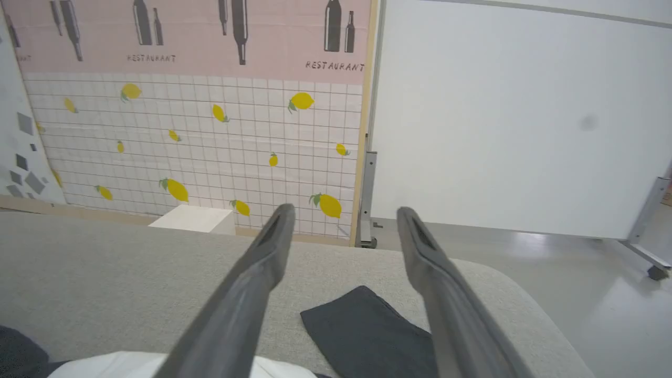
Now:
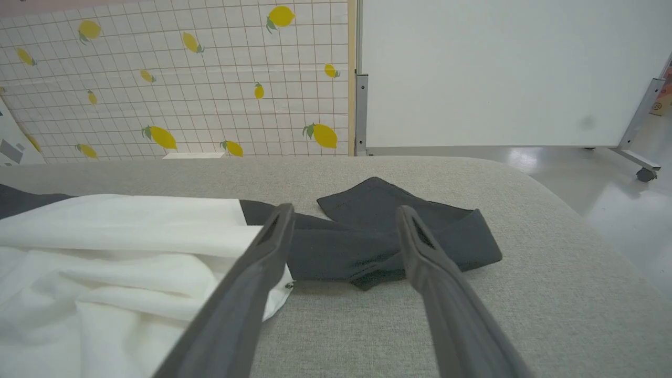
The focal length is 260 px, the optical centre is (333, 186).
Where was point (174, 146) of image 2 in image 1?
[186, 199]
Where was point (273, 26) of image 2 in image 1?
[294, 108]
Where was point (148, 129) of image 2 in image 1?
[165, 181]
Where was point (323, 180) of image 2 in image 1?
[312, 281]
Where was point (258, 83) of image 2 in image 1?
[274, 153]
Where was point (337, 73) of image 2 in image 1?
[347, 152]
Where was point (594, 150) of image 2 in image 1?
[602, 242]
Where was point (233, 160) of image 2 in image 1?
[232, 243]
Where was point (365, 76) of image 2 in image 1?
[374, 154]
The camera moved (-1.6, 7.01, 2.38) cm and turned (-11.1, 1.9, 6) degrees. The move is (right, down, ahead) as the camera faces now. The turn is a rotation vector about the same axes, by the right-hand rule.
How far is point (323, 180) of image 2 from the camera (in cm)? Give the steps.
In image 1: (312, 281)
Lens distortion: small
With the camera's turn undone = (312, 281) rotated by (11.1, -1.9, -6) degrees = (312, 229)
Shift in y = 229 - 180 = 49 px
Pixels from centre = 229 - 186 = 43 px
Depth = (focal length * move down - pixels from centre * move ahead) / shift = (260 * 7.01 - 43 * 2.38) / 49 = (1822.6 - 102.34) / 49 = 1720.26 / 49 = 35.1 cm
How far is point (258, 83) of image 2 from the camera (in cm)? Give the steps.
In image 1: (274, 153)
Lens distortion: small
With the camera's turn undone = (274, 153) rotated by (11.1, -1.9, -6) degrees = (256, 107)
Shift in y = 107 - 83 = 24 px
Pixels from centre = 107 - 186 = -79 px
Depth = (focal length * move down - pixels from centre * move ahead) / shift = (260 * 7.01 - (-79) * 2.38) / 24 = (1822.6 - (-188.02)) / 24 = 2010.62 / 24 = 83.8 cm
